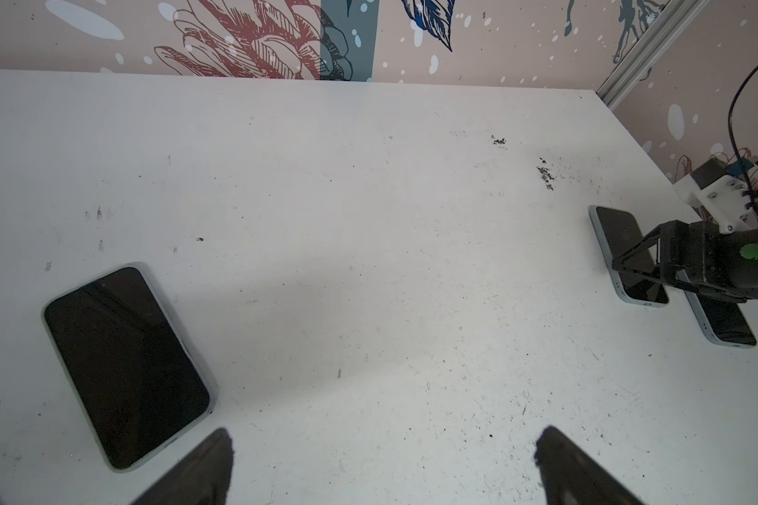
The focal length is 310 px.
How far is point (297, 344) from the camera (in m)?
0.290
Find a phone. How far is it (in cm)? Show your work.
Position in the image: (144, 393)
Edges: (89, 282), (165, 442)
Span in pixels = √((165 - 89)² + (442 - 282)²) = 177 px
True span ≈ 14.6 cm
Depth = focal length · true span / span in pixels = 310 · 14.6 / 177 = 25.6 cm
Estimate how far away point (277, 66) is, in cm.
46.8
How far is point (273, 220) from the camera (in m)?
0.347
